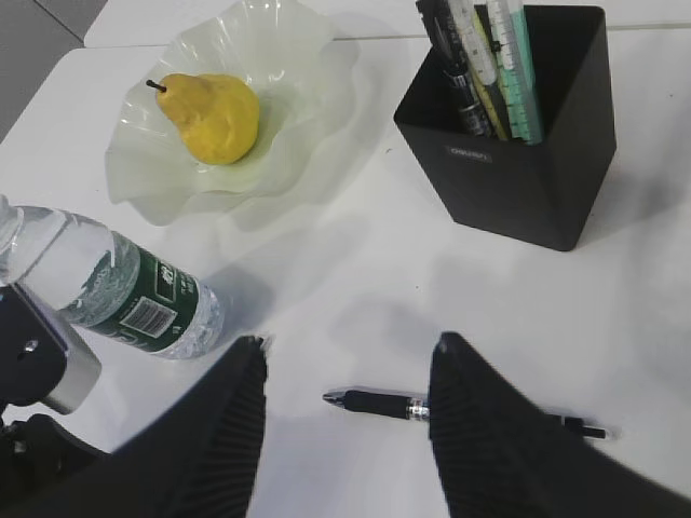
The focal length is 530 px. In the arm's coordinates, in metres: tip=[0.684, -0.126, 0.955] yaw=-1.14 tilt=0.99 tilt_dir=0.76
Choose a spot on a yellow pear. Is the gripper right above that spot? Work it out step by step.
Yellow pear: at (211, 118)
Spot straight below the gripper: (495, 439)
Gap right in the picture ≈ -0.174 m
Gap up in the picture ≈ 0.243 m
Picture right, in the arm's axes = (cos(yaw), sin(yaw)) = (cos(-1.14), sin(-1.14)) = (0.418, -0.909)
Picture up, in the arm's axes = (-sin(yaw), cos(yaw)) = (0.909, 0.418)
Move = gap right × picture right + gap up × picture up = -0.174 × (0.418, -0.909) + 0.243 × (0.909, 0.418) = (0.148, 0.260) m
New position = tip + move = (0.684, -0.126) + (0.148, 0.260) = (0.832, 0.134) m
Distance to move = √(0.148² + 0.260²) = 0.299 m
Lined up (within 0.02 m)? 0.299 ≥ 0.02, so no
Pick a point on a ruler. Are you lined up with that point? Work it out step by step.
Ruler: at (516, 66)
Spot straight below the gripper: (495, 439)
Gap right in the picture ≈ 0.049 m
Gap up in the picture ≈ 0.156 m
Picture right, in the arm's axes = (cos(yaw), sin(yaw)) = (cos(-1.14), sin(-1.14)) = (0.418, -0.909)
Picture up, in the arm's axes = (-sin(yaw), cos(yaw)) = (0.909, 0.418)
Move = gap right × picture right + gap up × picture up = 0.049 × (0.418, -0.909) + 0.156 × (0.909, 0.418) = (0.162, 0.021) m
New position = tip + move = (0.684, -0.126) + (0.162, 0.021) = (0.846, -0.105) m
Distance to move = √(0.162² + 0.021²) = 0.163 m
Lined up (within 0.02 m)? 0.163 ≥ 0.02, so no
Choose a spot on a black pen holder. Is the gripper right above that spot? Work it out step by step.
Black pen holder: at (529, 172)
Spot straight below the gripper: (495, 439)
Gap right in the picture ≈ 0.045 m
Gap up in the picture ≈ 0.096 m
Picture right, in the arm's axes = (cos(yaw), sin(yaw)) = (cos(-1.14), sin(-1.14)) = (0.418, -0.909)
Picture up, in the arm's axes = (-sin(yaw), cos(yaw)) = (0.909, 0.418)
Move = gap right × picture right + gap up × picture up = 0.045 × (0.418, -0.909) + 0.096 × (0.909, 0.418) = (0.106, -0.001) m
New position = tip + move = (0.684, -0.126) + (0.106, -0.001) = (0.790, -0.127) m
Distance to move = √(0.106² + (-0.001)²) = 0.106 m
Lined up (within 0.02 m)? 0.106 ≥ 0.02, so no
